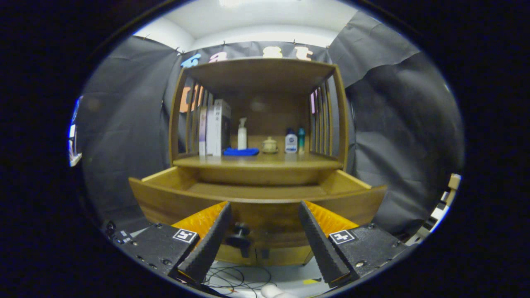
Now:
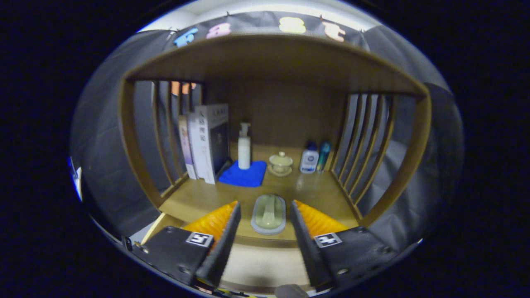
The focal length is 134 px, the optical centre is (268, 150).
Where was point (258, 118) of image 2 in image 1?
[251, 116]
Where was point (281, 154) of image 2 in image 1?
[269, 138]
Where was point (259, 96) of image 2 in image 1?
[252, 102]
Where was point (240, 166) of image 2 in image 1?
[239, 147]
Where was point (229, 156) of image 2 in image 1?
[229, 145]
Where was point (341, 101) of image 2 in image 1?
[306, 100]
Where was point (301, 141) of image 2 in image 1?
[283, 131]
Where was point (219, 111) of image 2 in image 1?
[226, 107]
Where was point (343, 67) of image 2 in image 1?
[293, 71]
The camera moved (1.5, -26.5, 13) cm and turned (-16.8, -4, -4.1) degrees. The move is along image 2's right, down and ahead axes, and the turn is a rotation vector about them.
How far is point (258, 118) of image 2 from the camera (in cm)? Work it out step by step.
Same point in image 1: (251, 116)
Lens distortion: too large to triangulate
Depth ≈ 45.4 cm
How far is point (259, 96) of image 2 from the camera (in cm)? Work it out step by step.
Same point in image 1: (252, 102)
Lens distortion: too large to triangulate
Depth ≈ 42.1 cm
